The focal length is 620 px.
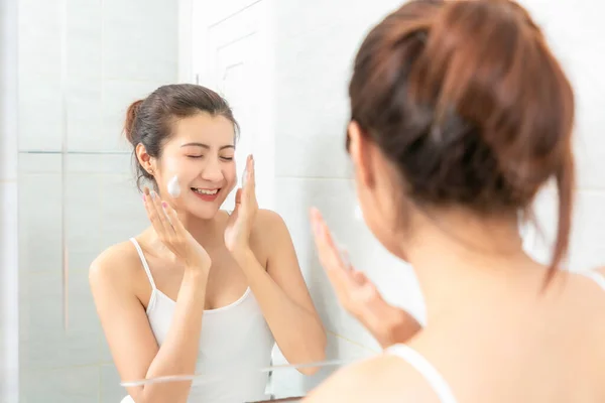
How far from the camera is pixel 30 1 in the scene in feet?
2.75

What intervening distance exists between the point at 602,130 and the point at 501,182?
322 millimetres

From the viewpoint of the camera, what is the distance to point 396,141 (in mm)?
472

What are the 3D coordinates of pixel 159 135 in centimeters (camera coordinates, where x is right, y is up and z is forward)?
(-18, 8, 78)

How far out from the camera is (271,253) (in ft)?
2.81

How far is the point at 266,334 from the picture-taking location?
85 centimetres

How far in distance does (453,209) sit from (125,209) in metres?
0.47

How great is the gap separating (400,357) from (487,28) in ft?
0.81

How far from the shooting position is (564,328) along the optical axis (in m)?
0.47

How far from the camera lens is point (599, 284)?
530mm

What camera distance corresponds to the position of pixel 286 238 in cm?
87

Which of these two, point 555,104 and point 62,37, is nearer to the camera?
point 555,104

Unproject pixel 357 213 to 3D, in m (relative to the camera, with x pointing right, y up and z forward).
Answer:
(0.08, -0.02, 0.85)

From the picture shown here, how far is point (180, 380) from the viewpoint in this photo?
31.4 inches

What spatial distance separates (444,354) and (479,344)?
0.03m

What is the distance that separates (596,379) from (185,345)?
49cm

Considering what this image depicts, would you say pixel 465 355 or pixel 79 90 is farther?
pixel 79 90

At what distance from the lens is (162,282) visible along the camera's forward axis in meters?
0.78

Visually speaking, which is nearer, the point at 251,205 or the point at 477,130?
the point at 477,130

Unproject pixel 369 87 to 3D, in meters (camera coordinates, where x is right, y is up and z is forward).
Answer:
(0.05, 0.09, 0.48)

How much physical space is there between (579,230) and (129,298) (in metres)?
0.56
